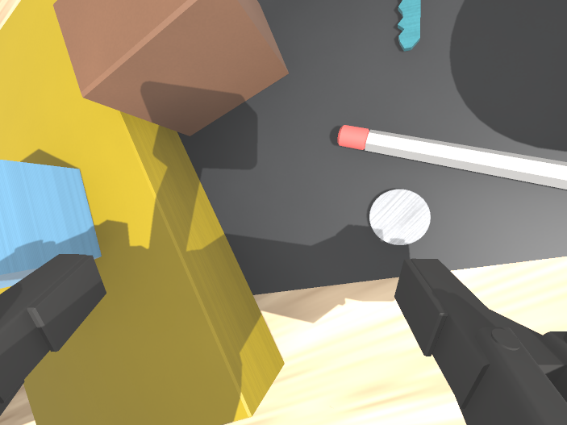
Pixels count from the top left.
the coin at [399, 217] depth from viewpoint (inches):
4.2
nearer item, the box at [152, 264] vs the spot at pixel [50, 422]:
box at [152, 264]
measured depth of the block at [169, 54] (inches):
3.5
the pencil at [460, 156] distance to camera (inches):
3.7
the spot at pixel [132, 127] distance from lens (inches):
4.6
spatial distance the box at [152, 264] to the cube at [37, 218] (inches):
1.8
